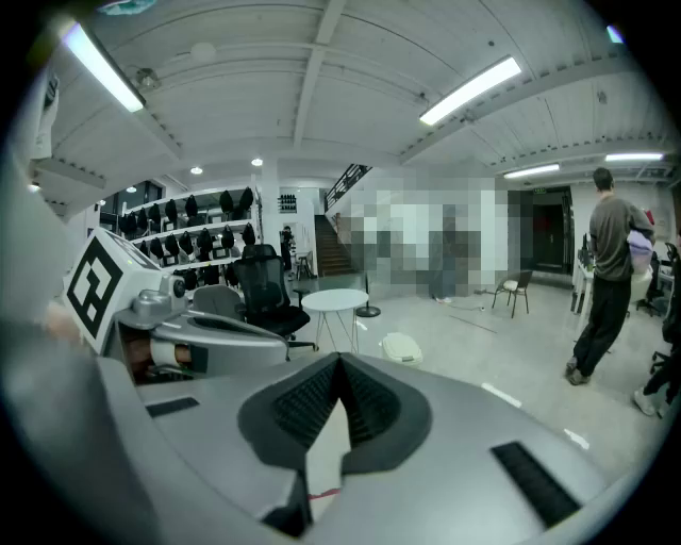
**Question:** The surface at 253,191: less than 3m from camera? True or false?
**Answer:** True

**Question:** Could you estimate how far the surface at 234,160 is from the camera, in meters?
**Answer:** Relative to the camera, the surface at 234,160 sits at a depth of 1.853m.

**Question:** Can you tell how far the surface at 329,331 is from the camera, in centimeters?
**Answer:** The distance from the camera to the surface at 329,331 is 193.8cm.

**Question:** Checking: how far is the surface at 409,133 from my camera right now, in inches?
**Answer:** The surface at 409,133 has a depth from the camera of 77.9in.

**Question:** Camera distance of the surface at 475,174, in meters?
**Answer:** In camera coordinates, the surface at 475,174 has a depth of 2.356m.

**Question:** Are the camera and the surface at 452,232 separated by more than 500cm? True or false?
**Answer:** False

